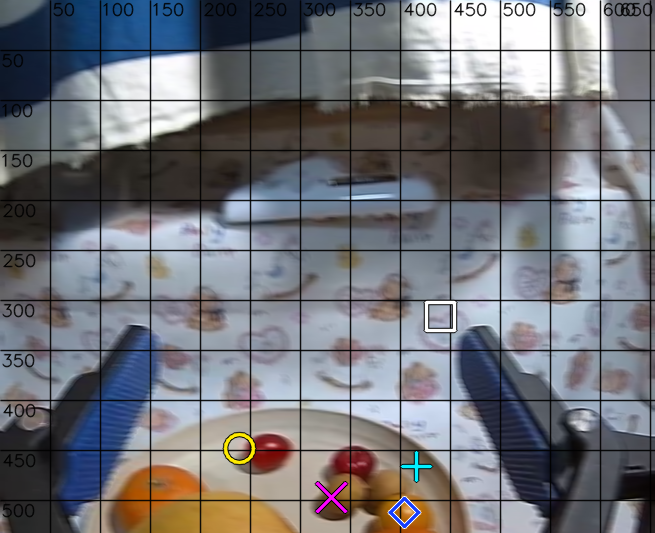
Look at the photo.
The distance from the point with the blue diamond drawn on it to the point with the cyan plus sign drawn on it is 46 millimeters.
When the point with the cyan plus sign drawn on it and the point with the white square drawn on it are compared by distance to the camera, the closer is the point with the cyan plus sign drawn on it.
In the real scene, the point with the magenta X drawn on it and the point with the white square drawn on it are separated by 152 millimeters, point to point.
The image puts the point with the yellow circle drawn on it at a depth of 261 millimeters.
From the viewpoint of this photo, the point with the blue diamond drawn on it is 187 millimeters away.
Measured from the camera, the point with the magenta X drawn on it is 211 millimeters away.
